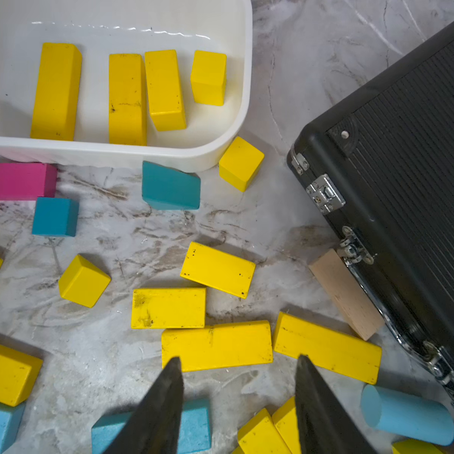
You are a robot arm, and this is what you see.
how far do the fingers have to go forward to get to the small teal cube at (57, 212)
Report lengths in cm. 13.6cm
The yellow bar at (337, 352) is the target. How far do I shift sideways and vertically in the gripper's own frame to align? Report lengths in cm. 8.1cm right, then 9.8cm down
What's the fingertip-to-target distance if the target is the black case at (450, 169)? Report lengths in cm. 21.2cm
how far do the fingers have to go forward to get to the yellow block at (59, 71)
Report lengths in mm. 199mm
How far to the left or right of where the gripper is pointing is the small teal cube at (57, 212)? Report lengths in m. 0.158m left
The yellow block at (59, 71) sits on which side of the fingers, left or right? left
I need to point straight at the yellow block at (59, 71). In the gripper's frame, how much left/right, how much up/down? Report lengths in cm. 16.5cm left, then 10.1cm up
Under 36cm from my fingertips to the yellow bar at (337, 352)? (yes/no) yes
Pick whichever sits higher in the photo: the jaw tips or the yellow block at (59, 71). the yellow block at (59, 71)
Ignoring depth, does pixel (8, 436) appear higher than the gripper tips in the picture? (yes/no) no
